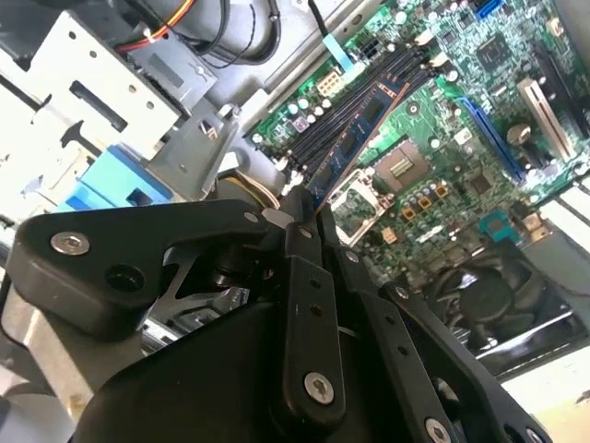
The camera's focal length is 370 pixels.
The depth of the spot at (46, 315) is 0.065 m.
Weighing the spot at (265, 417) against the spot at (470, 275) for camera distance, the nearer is the spot at (265, 417).
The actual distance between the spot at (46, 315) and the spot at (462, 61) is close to 0.328 m.
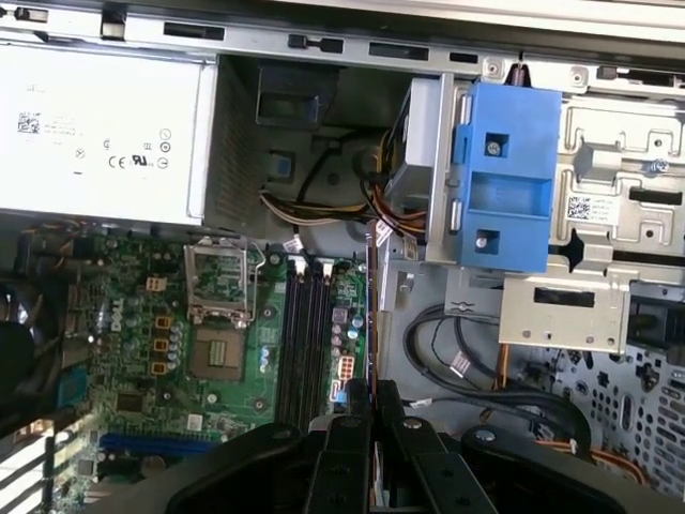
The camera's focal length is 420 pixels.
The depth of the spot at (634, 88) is 0.194 m.
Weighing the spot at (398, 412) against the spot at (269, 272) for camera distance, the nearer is the spot at (398, 412).
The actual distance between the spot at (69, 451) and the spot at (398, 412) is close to 0.340 m.
